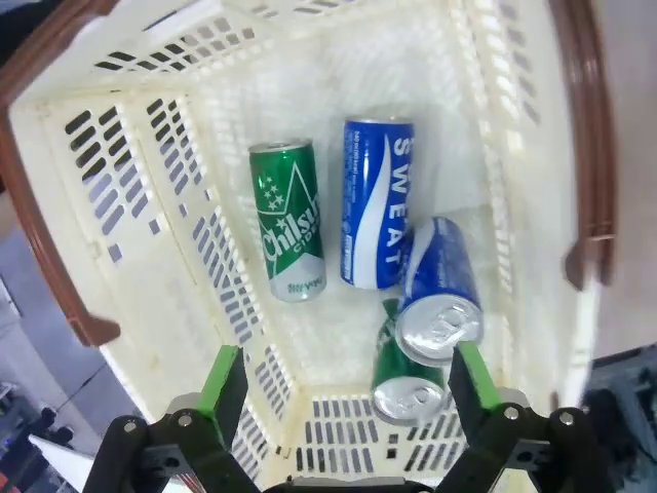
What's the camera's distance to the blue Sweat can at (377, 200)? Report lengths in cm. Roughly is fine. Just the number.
26
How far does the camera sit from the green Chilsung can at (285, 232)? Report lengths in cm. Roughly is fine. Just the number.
29
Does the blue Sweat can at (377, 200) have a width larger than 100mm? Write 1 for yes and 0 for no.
0
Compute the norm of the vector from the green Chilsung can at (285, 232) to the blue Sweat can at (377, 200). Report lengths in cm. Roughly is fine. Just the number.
8
